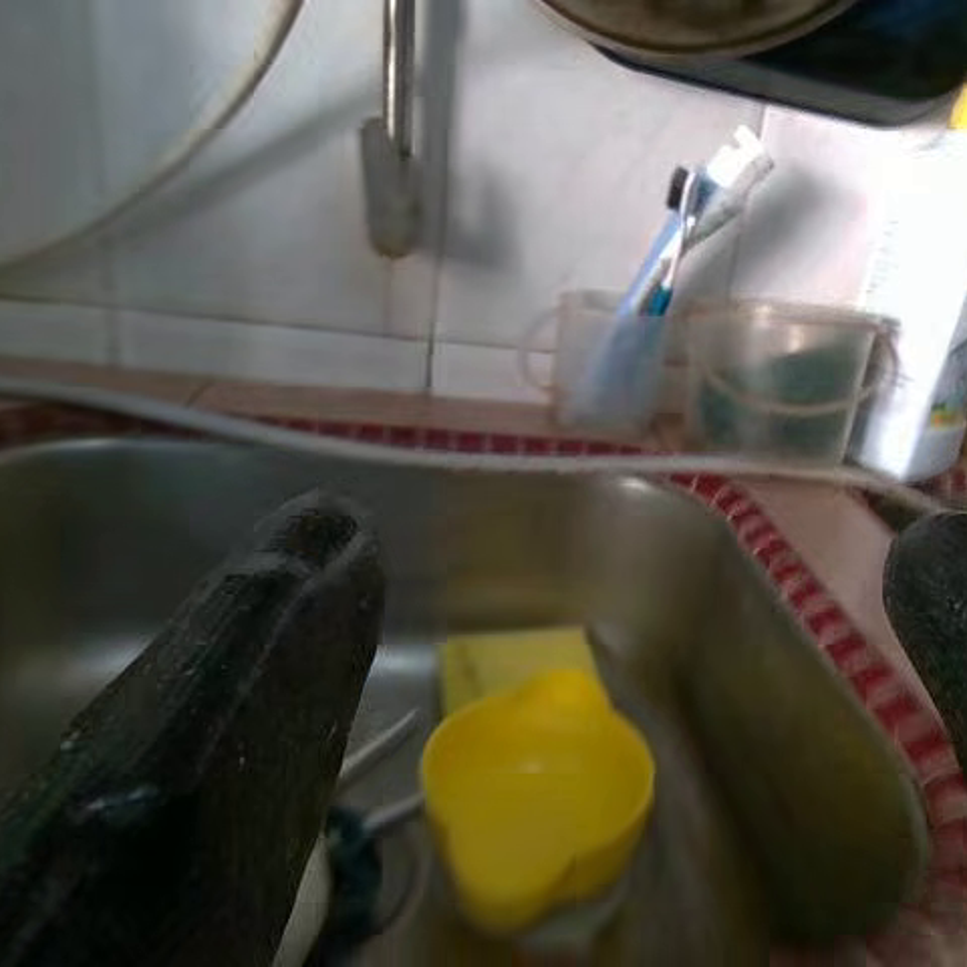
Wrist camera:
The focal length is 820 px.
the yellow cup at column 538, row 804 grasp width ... 10.4 cm
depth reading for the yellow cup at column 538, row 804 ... 36.4 cm
